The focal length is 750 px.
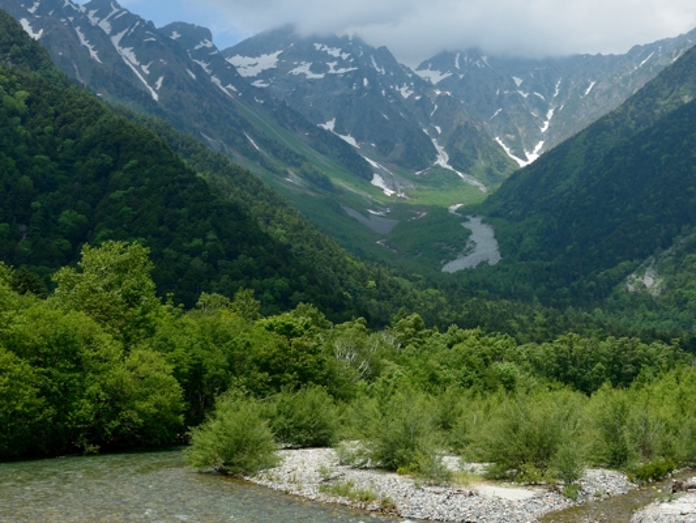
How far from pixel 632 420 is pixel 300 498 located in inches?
765

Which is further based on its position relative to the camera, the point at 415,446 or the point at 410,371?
the point at 410,371

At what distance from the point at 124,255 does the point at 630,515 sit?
61.0 meters

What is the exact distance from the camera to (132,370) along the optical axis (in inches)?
2103

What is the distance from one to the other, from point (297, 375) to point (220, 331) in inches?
299

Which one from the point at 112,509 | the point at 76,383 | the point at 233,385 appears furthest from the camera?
the point at 233,385

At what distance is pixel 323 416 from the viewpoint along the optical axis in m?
52.9

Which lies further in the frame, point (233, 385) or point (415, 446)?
point (233, 385)

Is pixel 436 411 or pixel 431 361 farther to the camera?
pixel 431 361

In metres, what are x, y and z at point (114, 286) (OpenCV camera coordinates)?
(-21.74, 2.40, 73.28)

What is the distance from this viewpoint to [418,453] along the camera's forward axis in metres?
37.1

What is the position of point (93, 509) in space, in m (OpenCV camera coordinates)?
(-9.85, 9.71, 30.78)

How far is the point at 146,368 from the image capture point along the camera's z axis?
5339 cm

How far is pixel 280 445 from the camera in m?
50.6

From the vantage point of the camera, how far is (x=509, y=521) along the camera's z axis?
2825 centimetres

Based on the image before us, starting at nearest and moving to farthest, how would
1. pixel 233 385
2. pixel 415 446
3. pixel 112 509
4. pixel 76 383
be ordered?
pixel 112 509 < pixel 415 446 < pixel 76 383 < pixel 233 385

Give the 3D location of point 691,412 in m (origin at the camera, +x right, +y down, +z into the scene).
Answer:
(21.32, 9.40, 44.53)

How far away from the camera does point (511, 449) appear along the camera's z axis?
36.6 m

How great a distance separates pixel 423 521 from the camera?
94.7ft

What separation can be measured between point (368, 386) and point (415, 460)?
99.8 ft

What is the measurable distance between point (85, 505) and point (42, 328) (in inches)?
832

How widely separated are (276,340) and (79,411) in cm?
1985

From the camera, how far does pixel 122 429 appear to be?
52496 mm
